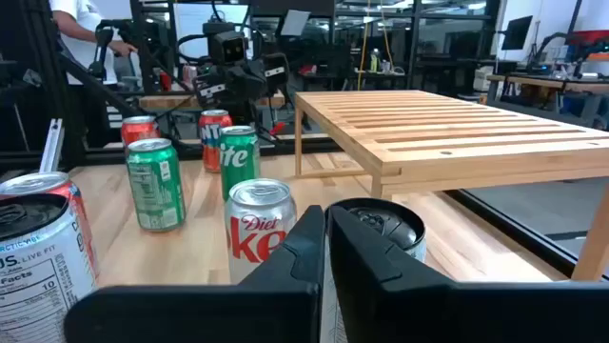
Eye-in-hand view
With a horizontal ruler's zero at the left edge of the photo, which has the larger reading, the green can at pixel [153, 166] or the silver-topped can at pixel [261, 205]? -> the silver-topped can
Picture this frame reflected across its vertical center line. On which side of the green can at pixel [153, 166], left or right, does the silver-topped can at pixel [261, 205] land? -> left
